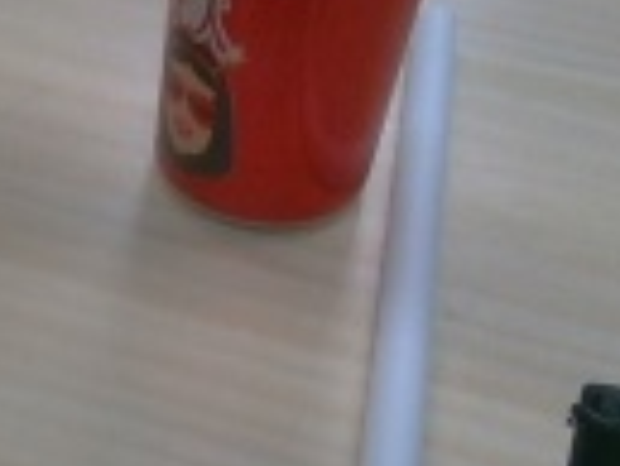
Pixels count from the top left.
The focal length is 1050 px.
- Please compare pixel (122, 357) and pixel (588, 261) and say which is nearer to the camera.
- Pixel (122, 357).
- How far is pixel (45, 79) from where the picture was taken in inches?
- About 12 in.
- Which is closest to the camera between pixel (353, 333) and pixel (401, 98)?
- Pixel (353, 333).
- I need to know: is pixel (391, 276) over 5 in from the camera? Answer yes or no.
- Yes.
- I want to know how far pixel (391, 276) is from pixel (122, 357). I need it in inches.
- About 3 in.
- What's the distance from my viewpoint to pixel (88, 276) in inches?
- About 10 in.
